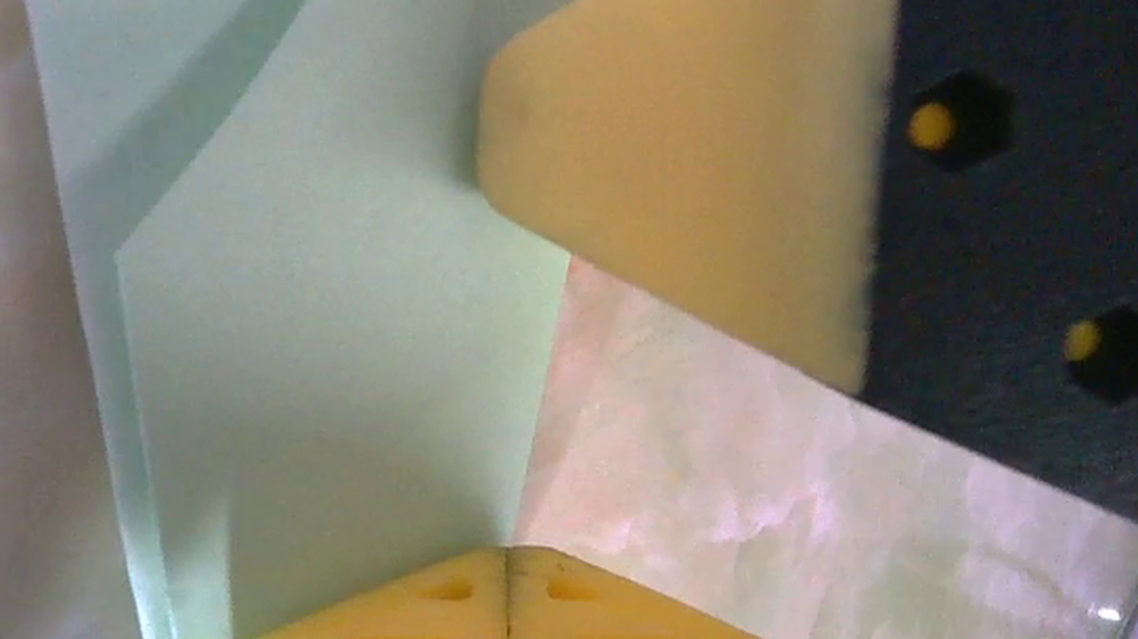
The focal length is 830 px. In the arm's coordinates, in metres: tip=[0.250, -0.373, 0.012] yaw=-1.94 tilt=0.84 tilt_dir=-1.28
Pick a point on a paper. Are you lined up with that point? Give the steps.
Paper: pixel (353, 221)
Where the gripper would land if it went straight down: (508, 539)
Gap right in the picture ≈ -0.023 m
Gap up in the picture ≈ 0.035 m
Picture right, in the arm's axes = (cos(yaw), sin(yaw)) = (cos(-1.94), sin(-1.94)) = (-0.361, -0.933)
Picture up, in the arm's axes = (-sin(yaw), cos(yaw)) = (0.933, -0.361)
Move = gap right × picture right + gap up × picture up = -0.023 × (-0.361, -0.933) + 0.035 × (0.933, -0.361) = (0.041, 0.009) m
New position = tip + move = (0.250, -0.373) + (0.041, 0.009) = (0.291, -0.364) m
Distance to move = √(0.041² + 0.009²) = 0.042 m
Lined up (within 0.02 m)? 0.042 ≥ 0.02, so no
